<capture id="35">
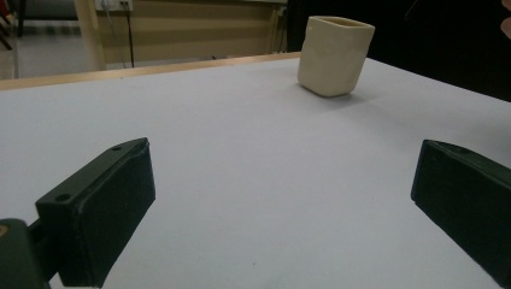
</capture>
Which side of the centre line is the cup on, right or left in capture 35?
Right
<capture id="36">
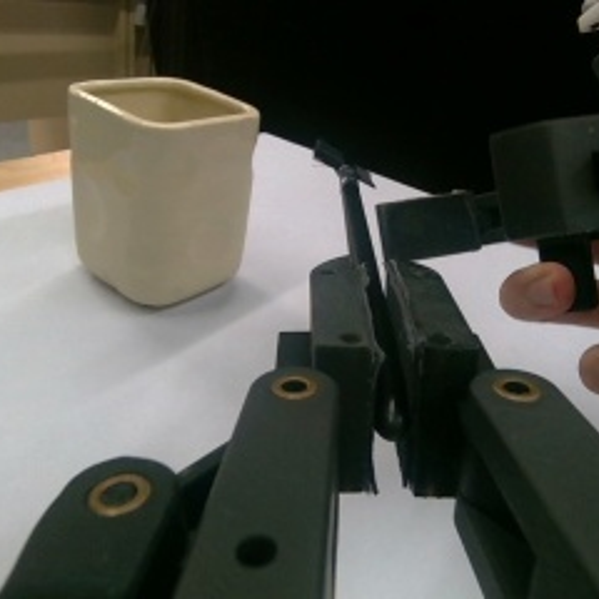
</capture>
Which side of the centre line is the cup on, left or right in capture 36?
Left
